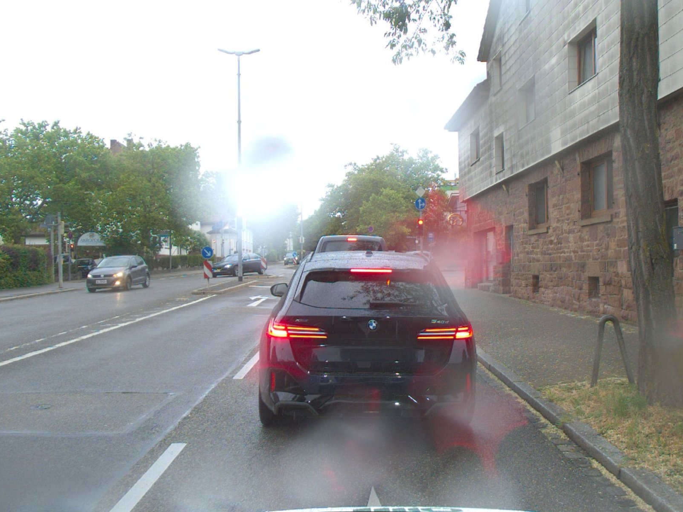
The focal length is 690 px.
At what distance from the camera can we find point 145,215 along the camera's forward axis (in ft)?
180

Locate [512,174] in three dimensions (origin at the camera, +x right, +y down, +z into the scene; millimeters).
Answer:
(4961, -2241, 19714)

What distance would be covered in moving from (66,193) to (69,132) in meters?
6.10

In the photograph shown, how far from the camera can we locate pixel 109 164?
57302mm

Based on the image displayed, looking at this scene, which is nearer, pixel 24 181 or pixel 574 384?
pixel 574 384

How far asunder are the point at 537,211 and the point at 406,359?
47.8 ft

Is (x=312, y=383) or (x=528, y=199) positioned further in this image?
(x=528, y=199)

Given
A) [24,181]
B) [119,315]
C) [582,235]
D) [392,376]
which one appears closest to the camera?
[392,376]

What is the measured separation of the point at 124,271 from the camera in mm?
29409

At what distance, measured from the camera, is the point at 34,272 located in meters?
33.4

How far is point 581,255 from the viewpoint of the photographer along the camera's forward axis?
1510 centimetres

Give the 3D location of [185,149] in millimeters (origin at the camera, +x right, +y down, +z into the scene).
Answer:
(-13419, -8716, 59915)

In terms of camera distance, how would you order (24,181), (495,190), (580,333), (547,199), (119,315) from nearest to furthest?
(580,333) < (119,315) < (547,199) < (495,190) < (24,181)

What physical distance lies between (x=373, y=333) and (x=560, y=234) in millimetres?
12324

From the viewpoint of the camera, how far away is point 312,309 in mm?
5383

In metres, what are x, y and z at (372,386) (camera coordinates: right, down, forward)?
(0.23, 0.95, 5.22)

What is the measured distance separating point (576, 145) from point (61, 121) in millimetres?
50891

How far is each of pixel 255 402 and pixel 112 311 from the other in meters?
13.8

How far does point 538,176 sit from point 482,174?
17.5 ft

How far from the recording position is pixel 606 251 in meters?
13.7

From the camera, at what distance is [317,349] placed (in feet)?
17.3

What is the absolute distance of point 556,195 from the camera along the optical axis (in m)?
16.8

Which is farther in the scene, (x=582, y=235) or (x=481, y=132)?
(x=481, y=132)
